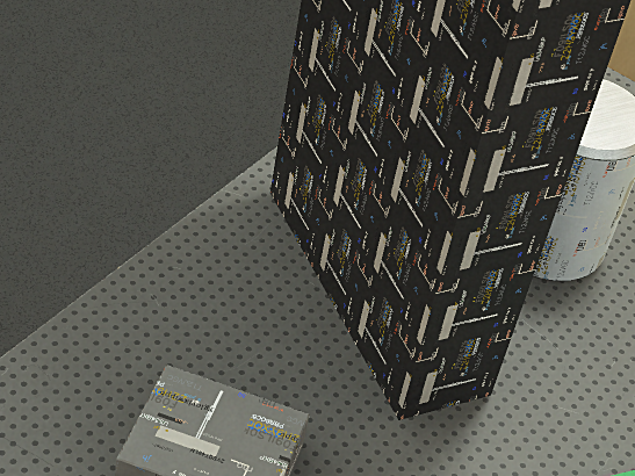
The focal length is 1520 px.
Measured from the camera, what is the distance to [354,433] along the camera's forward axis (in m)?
0.838

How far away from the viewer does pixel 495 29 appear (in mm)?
669

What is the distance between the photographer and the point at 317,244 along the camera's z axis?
0.906 metres

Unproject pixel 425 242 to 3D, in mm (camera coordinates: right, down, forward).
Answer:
(55, 2, 773)

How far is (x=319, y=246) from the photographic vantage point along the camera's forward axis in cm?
90.4

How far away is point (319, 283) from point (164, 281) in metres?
0.093

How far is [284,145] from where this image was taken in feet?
3.028

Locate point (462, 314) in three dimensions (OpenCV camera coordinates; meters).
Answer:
(0.076, 0.040, 0.798)

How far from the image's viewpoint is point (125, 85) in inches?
80.88

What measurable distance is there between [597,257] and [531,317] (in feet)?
0.192

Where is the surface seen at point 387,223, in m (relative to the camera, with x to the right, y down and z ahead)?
(0.037, -0.008, 0.811)

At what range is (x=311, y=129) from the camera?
2.887ft

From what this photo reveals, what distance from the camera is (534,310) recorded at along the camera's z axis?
0.924 m

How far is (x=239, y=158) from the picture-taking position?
198.4cm
